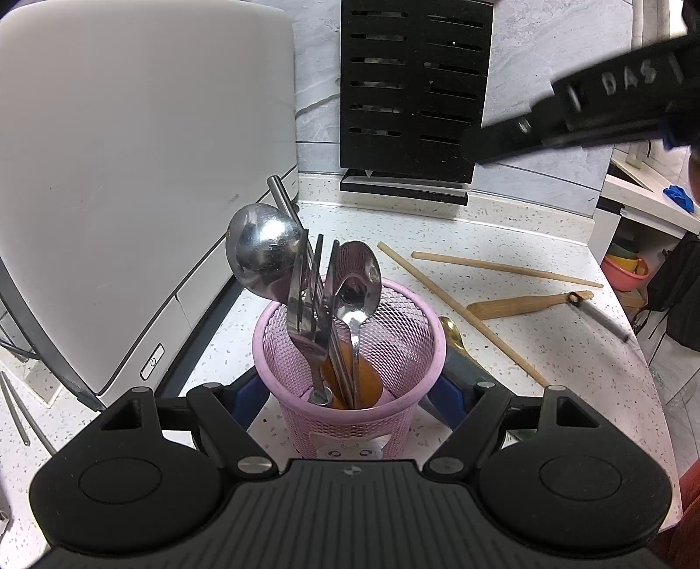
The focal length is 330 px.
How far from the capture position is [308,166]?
434 mm

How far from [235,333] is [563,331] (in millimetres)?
309

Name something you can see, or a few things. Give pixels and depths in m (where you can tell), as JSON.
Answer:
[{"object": "ladle", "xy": [262, 254]}, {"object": "black knife block", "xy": [415, 87], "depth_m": 0.294}, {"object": "whisk handle", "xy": [601, 317], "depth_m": 0.279}, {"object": "wooden spatula", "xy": [525, 304], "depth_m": 0.296}, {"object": "large white appliance", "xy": [131, 175], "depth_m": 0.145}, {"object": "gold spoon", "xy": [453, 335]}]

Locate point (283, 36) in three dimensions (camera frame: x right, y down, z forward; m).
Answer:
(-0.075, -0.284, 0.275)

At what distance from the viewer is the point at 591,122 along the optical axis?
2.65 inches

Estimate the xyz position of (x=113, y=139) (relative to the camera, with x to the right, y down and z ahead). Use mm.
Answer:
(-124, -80, 124)

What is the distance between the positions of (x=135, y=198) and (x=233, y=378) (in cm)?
14.8

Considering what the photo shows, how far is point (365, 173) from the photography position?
406mm

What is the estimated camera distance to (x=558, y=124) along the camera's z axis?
78 mm

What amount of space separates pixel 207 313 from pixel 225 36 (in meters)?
0.240

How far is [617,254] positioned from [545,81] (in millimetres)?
998

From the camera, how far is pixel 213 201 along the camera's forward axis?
240 millimetres

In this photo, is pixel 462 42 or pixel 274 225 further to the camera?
pixel 462 42

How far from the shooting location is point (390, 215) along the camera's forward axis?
1.403 ft

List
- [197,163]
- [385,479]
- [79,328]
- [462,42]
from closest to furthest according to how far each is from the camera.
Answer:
[385,479]
[79,328]
[197,163]
[462,42]

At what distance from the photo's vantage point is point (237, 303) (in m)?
0.297

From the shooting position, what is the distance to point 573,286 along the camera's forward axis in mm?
323

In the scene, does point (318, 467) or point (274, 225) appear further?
point (274, 225)
